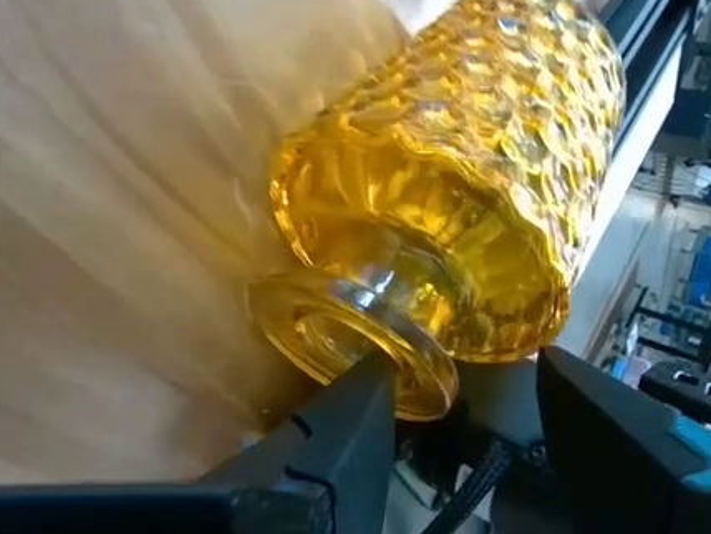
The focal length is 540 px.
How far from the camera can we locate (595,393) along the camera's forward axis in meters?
0.078

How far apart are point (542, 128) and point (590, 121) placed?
2.2 centimetres

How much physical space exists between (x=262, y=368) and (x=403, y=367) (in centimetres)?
6.2

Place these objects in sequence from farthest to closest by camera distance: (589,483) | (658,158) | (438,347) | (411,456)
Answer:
(658,158), (411,456), (438,347), (589,483)

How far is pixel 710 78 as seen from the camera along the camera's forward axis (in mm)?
2874

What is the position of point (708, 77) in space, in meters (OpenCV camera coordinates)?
(2.065, -1.118, 2.920)

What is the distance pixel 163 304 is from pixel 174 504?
0.299 ft

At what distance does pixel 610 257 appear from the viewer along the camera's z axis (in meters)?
4.094

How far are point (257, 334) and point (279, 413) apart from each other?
31 millimetres

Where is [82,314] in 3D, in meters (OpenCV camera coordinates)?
(-0.052, 0.009, 0.109)

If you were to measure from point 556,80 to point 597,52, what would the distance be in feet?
0.089

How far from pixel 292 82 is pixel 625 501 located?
0.111m

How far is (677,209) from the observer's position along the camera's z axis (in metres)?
4.800

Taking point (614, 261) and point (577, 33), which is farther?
point (614, 261)

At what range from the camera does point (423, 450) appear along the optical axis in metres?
0.170

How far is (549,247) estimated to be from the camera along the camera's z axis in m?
0.098

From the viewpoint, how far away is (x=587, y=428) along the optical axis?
79 mm

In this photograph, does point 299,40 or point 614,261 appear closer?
point 299,40

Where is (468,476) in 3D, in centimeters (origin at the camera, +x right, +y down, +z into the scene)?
(3.5, 6.5, 16.1)

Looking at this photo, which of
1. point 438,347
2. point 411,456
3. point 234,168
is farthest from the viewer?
point 411,456

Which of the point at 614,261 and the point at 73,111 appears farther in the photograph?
the point at 614,261

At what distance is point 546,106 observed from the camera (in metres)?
0.112

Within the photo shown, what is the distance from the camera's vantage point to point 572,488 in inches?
3.35
